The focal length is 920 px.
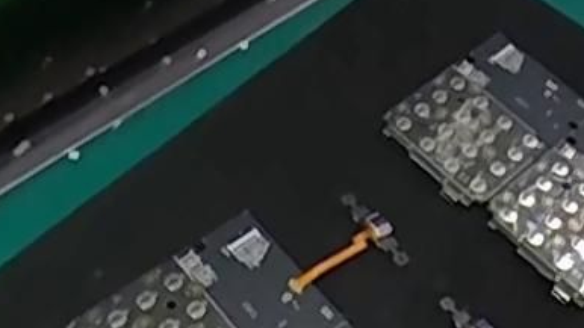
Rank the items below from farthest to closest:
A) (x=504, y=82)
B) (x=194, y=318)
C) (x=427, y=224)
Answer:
(x=504, y=82)
(x=427, y=224)
(x=194, y=318)

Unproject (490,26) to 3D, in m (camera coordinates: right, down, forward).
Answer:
(0.088, -0.061, 0.402)

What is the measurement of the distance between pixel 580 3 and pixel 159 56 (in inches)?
12.75

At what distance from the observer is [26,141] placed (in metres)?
0.361

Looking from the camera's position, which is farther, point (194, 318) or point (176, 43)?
point (176, 43)

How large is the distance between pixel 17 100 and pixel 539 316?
0.217m

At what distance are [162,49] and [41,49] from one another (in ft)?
0.160

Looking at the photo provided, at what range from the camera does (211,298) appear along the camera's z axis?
31.6 cm

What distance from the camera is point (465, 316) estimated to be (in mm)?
323

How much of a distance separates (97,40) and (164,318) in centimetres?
13.7

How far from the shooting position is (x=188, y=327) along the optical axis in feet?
1.015

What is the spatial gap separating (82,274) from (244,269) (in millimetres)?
56

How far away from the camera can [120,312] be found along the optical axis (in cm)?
31.0

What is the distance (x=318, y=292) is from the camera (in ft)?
1.056

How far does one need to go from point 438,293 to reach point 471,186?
4.8cm

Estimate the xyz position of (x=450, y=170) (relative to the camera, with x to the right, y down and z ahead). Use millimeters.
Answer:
(61, 2, 355)

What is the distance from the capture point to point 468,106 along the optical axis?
0.373m

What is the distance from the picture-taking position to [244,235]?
33.1 centimetres

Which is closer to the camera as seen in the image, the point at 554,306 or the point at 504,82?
the point at 554,306

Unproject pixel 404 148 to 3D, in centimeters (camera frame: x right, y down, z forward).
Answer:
(4.4, -0.6, 36.2)

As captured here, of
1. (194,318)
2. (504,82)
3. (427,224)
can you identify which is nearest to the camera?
(194,318)

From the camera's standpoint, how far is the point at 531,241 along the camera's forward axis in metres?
0.341

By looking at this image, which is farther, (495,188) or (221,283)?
(495,188)
